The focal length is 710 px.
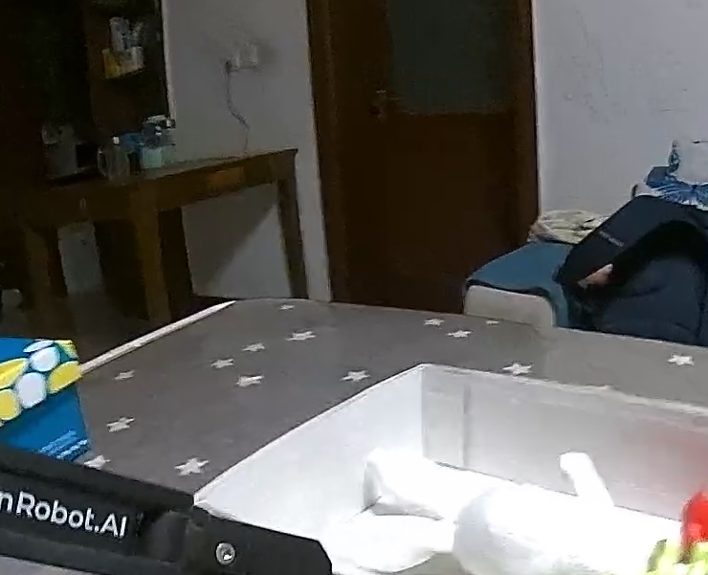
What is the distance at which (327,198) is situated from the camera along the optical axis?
8.802 feet

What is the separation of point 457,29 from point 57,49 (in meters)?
2.52

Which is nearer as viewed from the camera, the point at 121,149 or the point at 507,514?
the point at 507,514

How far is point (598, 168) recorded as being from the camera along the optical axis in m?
2.08

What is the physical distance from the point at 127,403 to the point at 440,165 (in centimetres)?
211.9

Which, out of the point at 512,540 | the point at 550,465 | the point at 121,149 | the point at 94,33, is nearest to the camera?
the point at 512,540

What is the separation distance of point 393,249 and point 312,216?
13.50 inches

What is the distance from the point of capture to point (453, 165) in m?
2.58

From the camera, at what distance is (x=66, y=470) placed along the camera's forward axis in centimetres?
11.9

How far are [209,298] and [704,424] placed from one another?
120.24 inches

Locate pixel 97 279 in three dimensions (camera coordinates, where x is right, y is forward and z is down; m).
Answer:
(-1.575, 4.195, -0.104)

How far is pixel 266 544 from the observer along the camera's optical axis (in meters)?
0.18

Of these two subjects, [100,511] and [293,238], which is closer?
[100,511]

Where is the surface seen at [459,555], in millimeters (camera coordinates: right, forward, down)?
(49, 316, 126)

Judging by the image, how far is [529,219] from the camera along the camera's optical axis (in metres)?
2.24

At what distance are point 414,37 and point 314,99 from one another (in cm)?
43.9

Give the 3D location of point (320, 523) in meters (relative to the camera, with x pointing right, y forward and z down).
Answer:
(-0.020, 0.375, 0.128)

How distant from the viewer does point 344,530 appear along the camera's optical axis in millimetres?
386

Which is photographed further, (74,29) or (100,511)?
(74,29)

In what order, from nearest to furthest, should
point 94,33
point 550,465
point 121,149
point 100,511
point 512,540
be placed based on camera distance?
point 100,511 → point 512,540 → point 550,465 → point 121,149 → point 94,33

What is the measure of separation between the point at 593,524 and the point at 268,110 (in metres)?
2.66

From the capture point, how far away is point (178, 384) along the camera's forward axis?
2.191ft

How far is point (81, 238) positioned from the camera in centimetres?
421.0
